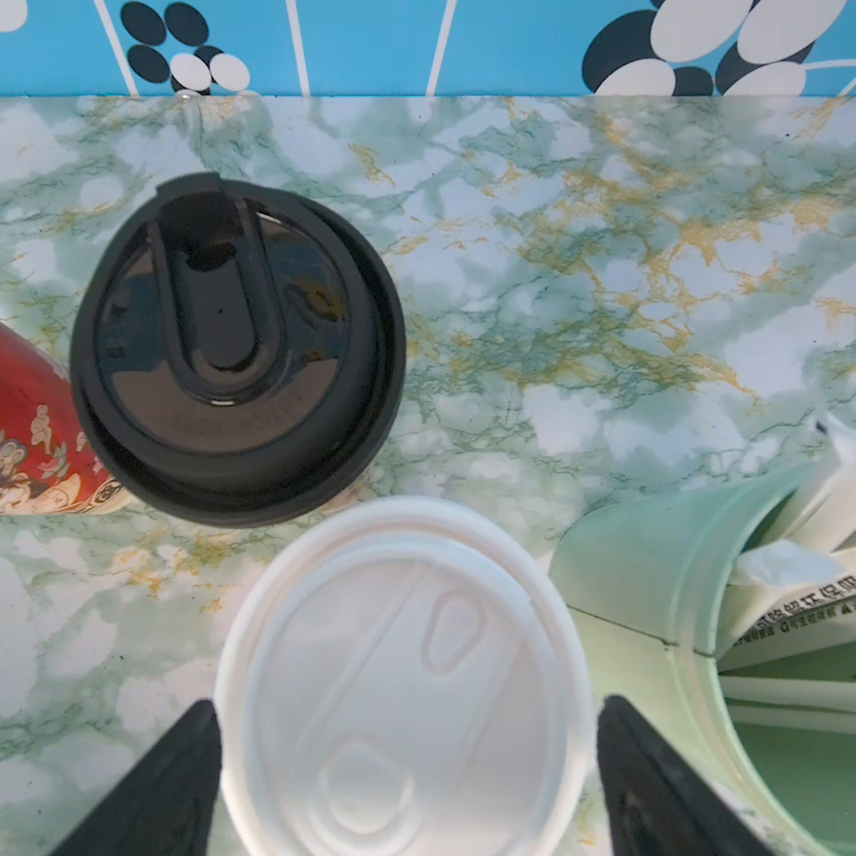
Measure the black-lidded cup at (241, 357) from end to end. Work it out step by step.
True size ≈ 8.2 cm
Endpoints: (81, 310), (398, 403)
Size in the image = √((398 - 81)² + (403 - 310)²) = 330 px
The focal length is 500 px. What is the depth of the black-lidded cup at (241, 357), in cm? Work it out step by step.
Depth = focal length × true size / size in the image = 500 × 8.2 / 330 = 12.4 cm
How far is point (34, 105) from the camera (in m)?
0.34
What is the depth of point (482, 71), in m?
0.34
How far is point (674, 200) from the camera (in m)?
0.34
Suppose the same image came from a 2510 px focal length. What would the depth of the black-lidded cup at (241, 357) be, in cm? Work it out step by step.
Depth = focal length × true size / size in the image = 2510 × 8.2 / 330 = 62.4 cm
